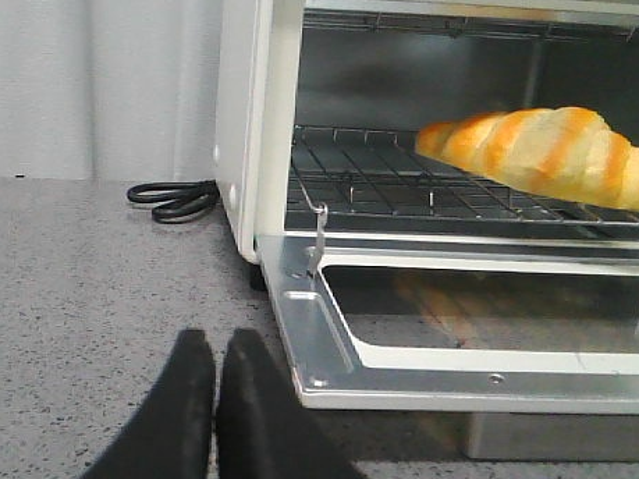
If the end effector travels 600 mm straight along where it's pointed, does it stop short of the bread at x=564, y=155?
No
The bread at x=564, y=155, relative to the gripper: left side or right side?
Right, as far as I can tell.
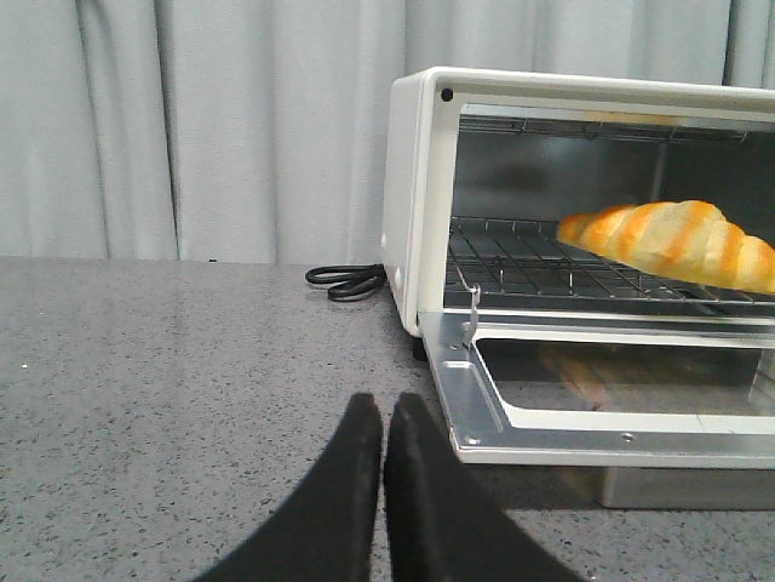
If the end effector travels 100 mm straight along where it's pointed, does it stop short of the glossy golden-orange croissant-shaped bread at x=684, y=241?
Yes
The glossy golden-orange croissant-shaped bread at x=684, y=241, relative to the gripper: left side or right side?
Right, as far as I can tell.
